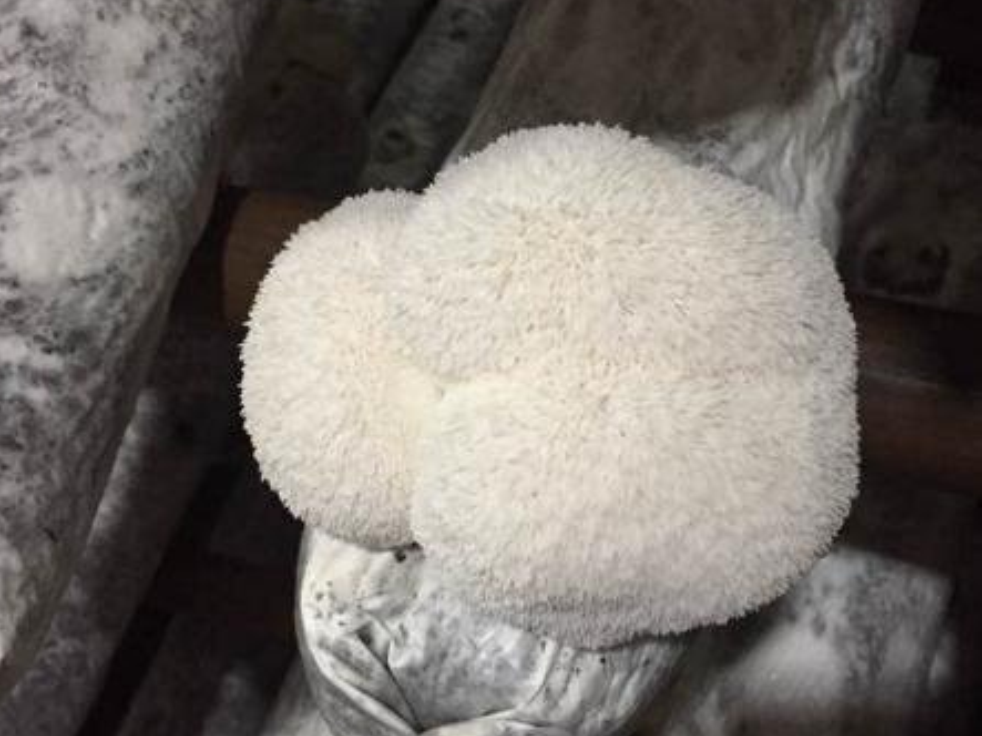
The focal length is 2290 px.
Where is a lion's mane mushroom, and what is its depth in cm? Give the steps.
Pixel: (564, 384)
Endpoints: (249, 331), (856, 433)
Span in pixels = sqrt((856 - 249)^2 + (433 - 331)^2) = 616 px
True span ≈ 16.5 cm
Depth = focal length * true span / span in pixels = 2290 * 16.5 / 616 = 61.3 cm
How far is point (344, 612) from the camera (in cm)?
65.7
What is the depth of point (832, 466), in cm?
62.6
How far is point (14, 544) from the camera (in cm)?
64.6
